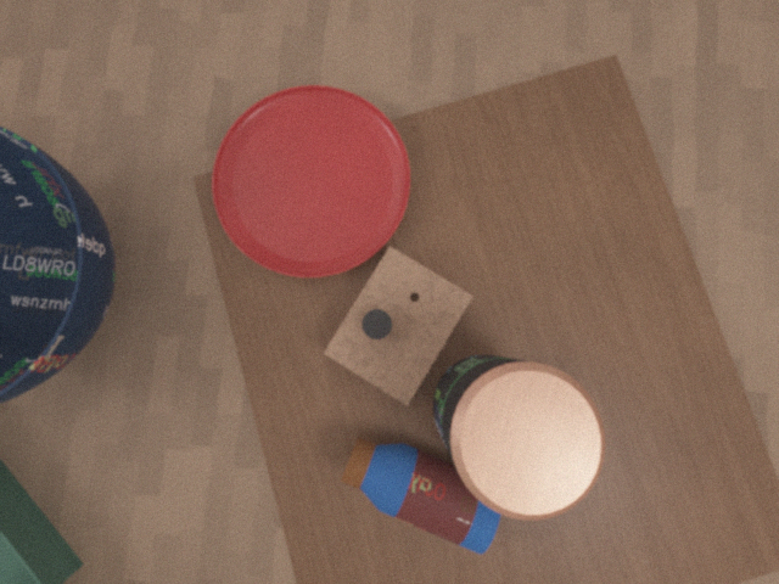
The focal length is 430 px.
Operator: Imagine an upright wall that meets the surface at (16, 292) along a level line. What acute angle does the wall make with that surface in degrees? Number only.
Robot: 90
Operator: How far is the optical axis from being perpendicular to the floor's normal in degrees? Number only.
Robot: 84
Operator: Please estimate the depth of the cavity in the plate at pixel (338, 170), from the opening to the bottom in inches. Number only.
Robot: 0.3
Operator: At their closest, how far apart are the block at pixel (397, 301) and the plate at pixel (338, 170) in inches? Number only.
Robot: 0.2
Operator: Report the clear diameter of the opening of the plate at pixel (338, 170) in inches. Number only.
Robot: 5.7
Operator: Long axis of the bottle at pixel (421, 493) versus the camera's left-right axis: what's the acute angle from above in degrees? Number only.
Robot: 22
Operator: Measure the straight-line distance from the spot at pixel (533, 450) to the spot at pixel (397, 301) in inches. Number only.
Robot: 5.2
